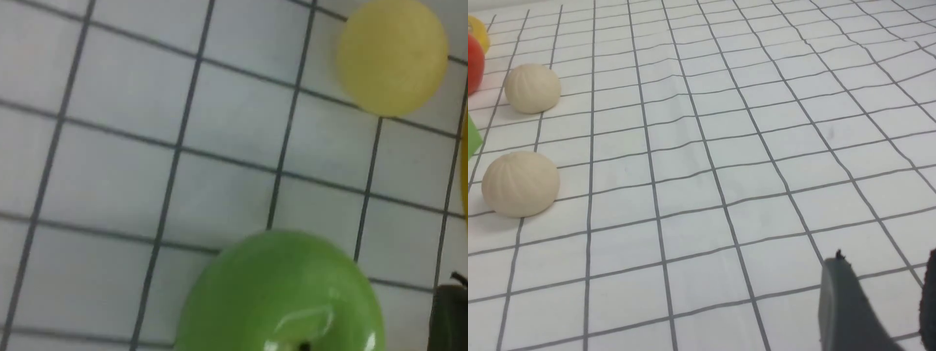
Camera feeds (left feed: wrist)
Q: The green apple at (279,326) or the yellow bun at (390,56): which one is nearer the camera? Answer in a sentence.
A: The green apple at (279,326) and the yellow bun at (390,56) differ in depth, and the closer of them is the green apple.
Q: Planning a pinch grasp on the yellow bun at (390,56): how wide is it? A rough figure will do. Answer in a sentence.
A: The yellow bun at (390,56) has a width of 6 cm.
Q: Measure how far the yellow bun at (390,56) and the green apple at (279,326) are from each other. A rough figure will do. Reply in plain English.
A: Straight-line distance, the yellow bun at (390,56) to the green apple at (279,326): 14 cm.
